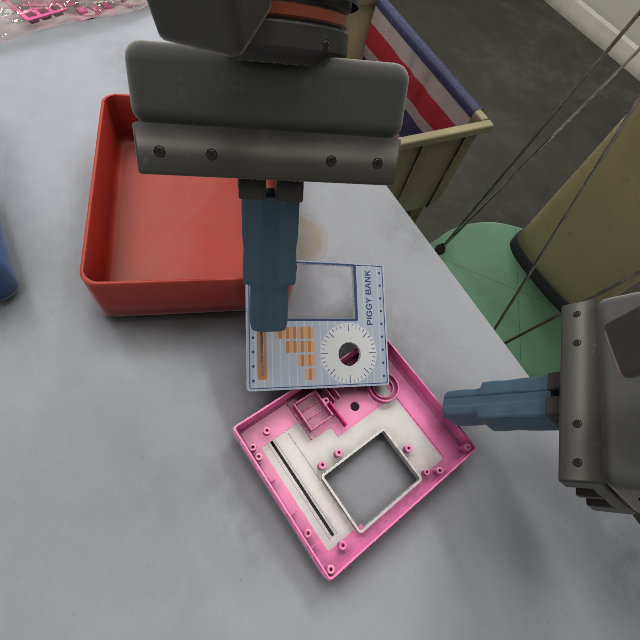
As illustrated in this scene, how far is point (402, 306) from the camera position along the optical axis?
0.380 metres

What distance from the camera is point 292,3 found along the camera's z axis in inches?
5.87

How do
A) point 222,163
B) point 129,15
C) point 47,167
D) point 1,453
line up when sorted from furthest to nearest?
point 129,15 → point 47,167 → point 1,453 → point 222,163

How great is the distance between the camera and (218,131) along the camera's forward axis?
0.566ft

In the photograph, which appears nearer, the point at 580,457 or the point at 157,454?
the point at 580,457

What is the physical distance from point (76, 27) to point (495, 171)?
1.547m

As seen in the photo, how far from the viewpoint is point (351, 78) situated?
0.554 ft

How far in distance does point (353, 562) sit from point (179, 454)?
136 millimetres

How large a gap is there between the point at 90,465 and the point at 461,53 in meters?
2.384

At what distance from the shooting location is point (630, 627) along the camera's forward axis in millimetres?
287

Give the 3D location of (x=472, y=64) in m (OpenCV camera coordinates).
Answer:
(0.722, -1.209, 2.010)

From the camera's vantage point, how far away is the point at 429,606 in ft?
0.897

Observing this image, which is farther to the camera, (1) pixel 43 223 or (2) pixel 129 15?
(2) pixel 129 15

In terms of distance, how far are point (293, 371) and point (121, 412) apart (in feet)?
0.405

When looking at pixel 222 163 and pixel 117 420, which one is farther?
pixel 117 420

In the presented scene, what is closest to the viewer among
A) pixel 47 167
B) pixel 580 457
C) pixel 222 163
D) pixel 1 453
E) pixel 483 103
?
pixel 222 163

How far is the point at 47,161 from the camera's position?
0.389 m

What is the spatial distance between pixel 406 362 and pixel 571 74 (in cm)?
249.1

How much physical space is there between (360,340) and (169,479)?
0.164 metres

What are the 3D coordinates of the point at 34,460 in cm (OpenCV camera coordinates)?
(-18.5, 9.1, 27.5)

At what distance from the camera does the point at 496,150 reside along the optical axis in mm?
1731

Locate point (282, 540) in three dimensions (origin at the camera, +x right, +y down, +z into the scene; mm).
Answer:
(-24, 144, 277)

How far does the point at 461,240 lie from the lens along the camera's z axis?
1161mm
